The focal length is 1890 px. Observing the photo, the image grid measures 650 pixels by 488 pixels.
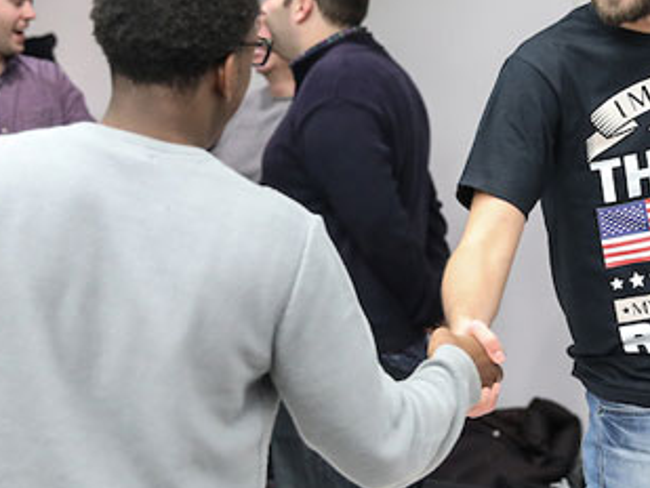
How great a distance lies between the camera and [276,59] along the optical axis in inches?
196

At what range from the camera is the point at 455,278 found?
102 inches

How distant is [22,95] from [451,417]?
379 cm

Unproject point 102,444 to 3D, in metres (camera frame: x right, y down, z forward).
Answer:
(-0.20, 0.18, 1.72)

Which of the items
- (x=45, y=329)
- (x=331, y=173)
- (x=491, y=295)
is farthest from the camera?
(x=331, y=173)

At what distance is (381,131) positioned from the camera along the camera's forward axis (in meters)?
4.39

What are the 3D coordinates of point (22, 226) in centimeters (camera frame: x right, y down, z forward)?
(-27, -2, 171)

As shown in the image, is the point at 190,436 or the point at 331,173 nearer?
the point at 190,436

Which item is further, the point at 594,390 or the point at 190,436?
the point at 594,390

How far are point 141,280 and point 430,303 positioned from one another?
2.84 metres

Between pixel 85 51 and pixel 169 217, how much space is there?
6732mm

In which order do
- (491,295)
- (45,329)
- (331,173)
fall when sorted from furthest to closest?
(331,173)
(491,295)
(45,329)

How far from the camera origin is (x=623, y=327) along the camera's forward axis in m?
2.80

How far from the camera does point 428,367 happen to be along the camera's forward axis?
6.77 ft

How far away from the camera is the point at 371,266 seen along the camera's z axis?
14.5 feet

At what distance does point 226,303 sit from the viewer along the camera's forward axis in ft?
5.67

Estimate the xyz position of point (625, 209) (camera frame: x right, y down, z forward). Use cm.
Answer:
(44, -5, 277)

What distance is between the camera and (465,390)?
6.73 feet

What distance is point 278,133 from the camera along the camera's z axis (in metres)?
4.51

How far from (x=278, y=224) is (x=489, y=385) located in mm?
601

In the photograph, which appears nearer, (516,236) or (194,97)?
(194,97)

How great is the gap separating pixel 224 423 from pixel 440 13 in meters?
4.24

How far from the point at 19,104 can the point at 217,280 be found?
3.95 m
